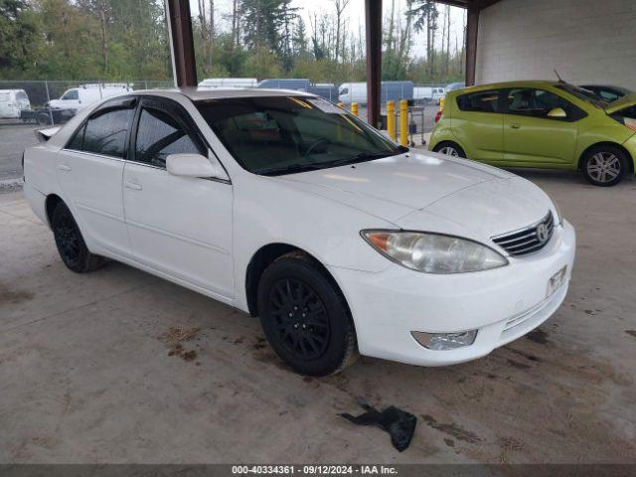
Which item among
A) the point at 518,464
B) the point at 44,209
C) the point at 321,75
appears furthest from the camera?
the point at 321,75

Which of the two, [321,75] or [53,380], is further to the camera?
[321,75]

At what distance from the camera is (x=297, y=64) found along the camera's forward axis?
87.8 feet

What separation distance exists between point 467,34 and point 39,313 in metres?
16.4

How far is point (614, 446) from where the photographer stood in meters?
2.12

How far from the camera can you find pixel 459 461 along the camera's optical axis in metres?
2.08

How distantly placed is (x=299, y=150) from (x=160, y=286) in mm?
1690

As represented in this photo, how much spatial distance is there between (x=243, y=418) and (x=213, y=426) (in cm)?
14

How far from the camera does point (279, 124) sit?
3.24 m

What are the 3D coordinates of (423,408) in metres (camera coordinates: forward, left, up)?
(2.43, -0.49, -0.79)

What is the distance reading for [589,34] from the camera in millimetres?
14508

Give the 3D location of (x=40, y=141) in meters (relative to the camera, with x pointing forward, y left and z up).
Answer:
(4.70, 2.49, 0.87)

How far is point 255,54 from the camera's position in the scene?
25.0 meters

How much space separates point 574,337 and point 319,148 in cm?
187

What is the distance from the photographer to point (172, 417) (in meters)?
2.41

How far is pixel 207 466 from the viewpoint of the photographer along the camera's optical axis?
209 cm

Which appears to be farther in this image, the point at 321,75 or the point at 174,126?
the point at 321,75

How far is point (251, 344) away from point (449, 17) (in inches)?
1218

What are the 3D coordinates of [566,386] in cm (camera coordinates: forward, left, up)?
(255, -121, -72)

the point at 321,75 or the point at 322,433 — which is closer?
the point at 322,433

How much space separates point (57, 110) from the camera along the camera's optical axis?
1268cm

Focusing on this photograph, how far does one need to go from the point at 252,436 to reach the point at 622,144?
6647mm

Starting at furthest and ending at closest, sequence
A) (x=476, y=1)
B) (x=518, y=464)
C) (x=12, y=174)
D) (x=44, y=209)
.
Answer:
(x=476, y=1), (x=12, y=174), (x=44, y=209), (x=518, y=464)
